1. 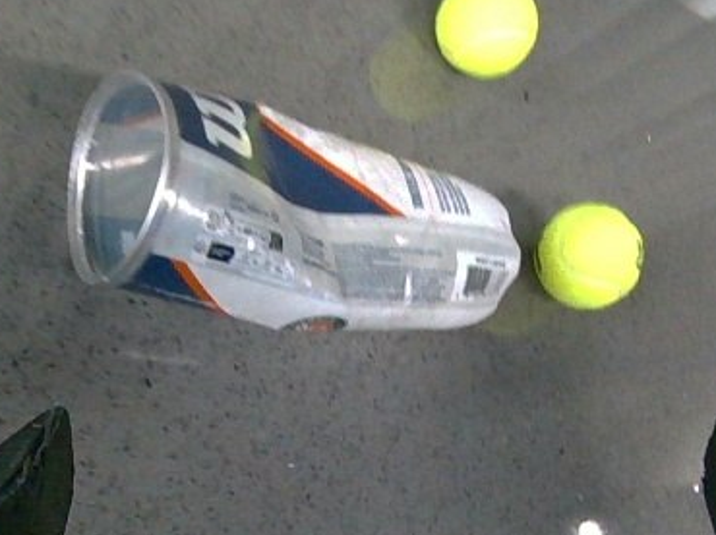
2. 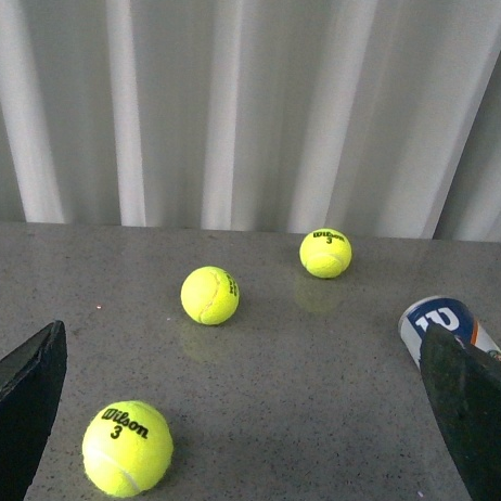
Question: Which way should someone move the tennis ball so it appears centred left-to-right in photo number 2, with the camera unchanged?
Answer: right

